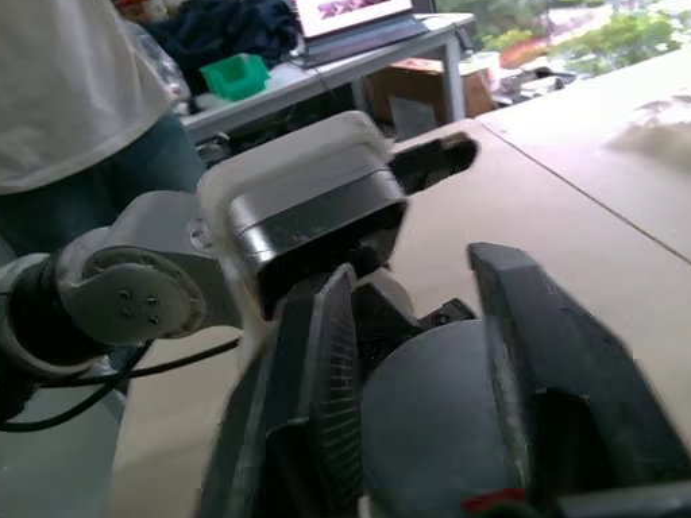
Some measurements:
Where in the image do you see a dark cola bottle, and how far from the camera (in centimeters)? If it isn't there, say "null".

null

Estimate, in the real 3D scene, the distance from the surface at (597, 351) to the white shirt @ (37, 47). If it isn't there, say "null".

around 107.7 centimetres

